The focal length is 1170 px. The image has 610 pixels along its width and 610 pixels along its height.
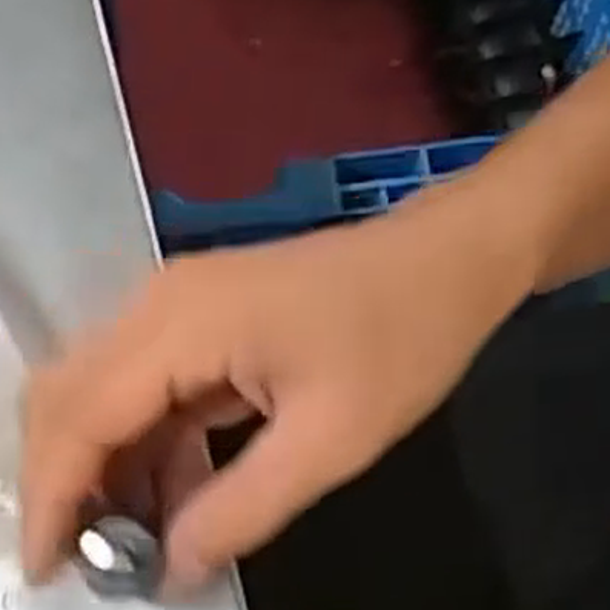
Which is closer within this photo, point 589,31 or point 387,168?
point 387,168

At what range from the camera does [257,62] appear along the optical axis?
92.2 cm

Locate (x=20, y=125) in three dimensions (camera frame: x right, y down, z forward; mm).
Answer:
(-95, -60, 393)

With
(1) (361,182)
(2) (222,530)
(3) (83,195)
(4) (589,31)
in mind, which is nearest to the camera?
(2) (222,530)

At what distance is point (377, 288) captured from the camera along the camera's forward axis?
0.30 meters

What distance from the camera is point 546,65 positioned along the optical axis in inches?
33.54

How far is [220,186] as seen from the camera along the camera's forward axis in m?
0.92

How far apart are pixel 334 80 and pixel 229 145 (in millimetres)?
94

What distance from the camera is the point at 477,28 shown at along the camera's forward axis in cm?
86.4

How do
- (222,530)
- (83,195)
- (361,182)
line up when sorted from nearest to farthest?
(222,530) → (83,195) → (361,182)

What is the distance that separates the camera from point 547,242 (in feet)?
1.08

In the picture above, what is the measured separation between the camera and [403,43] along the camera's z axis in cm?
89.9

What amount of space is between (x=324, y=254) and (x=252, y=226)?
267 millimetres

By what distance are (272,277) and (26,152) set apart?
0.14m

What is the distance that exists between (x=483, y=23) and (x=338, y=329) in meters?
0.62

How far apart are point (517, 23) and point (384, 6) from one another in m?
0.10

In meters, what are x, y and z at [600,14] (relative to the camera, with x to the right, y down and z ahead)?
(0.206, -0.203, 0.822)

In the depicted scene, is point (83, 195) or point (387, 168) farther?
point (387, 168)

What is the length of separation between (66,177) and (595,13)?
0.56 metres

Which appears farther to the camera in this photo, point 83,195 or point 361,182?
point 361,182

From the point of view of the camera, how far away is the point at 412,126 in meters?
0.89

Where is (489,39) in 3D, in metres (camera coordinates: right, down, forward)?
(0.135, -0.194, 0.859)

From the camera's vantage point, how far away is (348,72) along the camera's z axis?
0.90 metres
